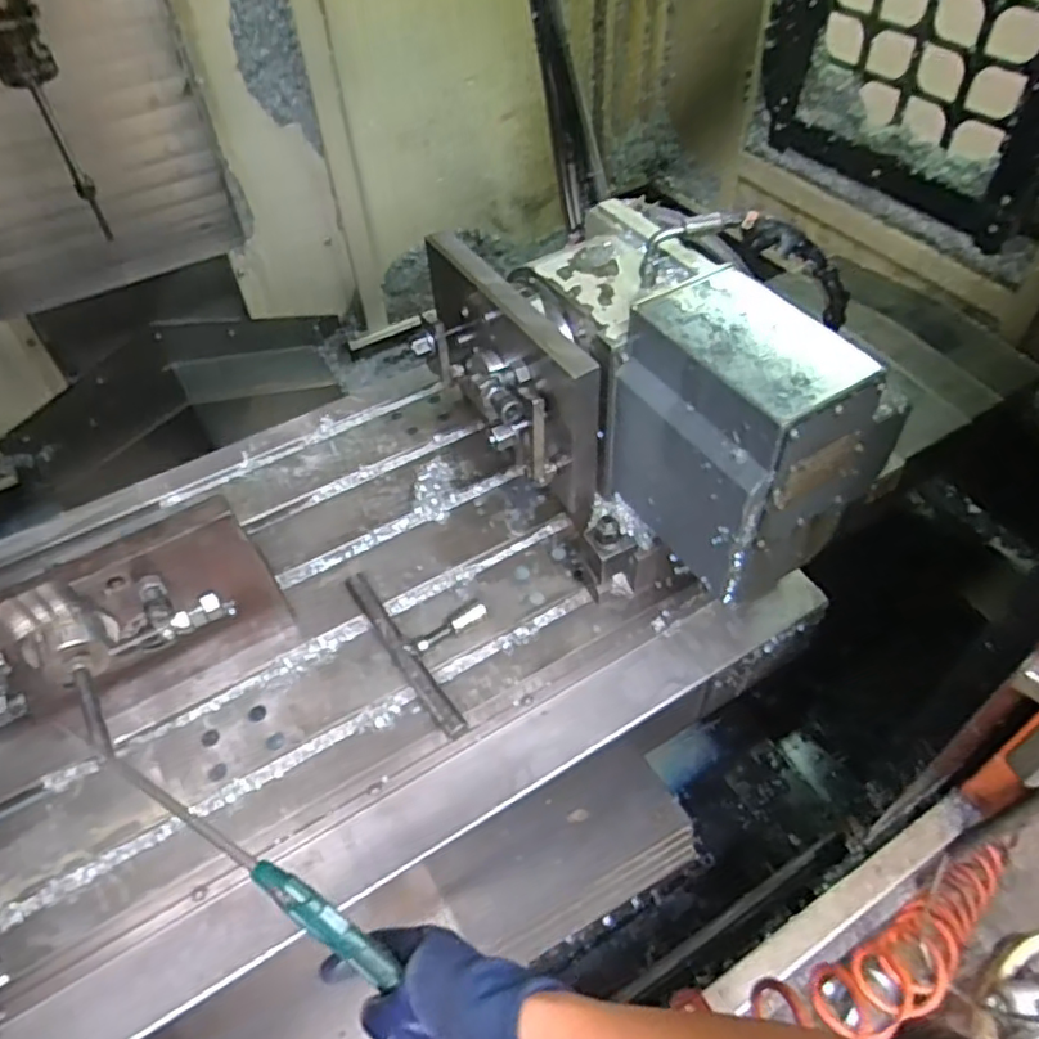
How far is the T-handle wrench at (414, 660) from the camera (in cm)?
85.7
